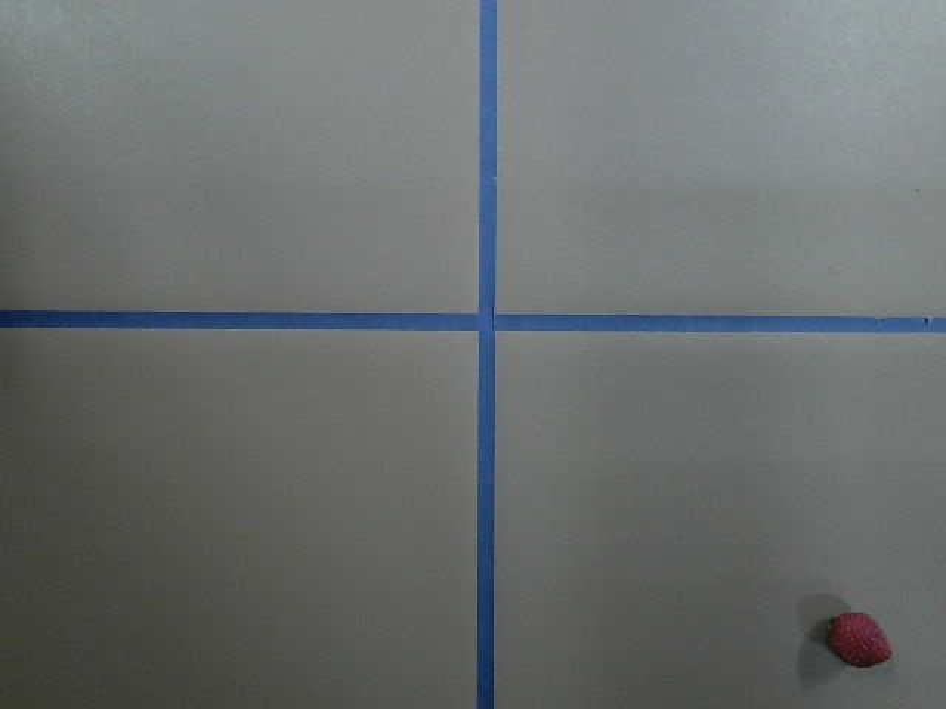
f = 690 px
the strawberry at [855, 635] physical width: 2.9 cm
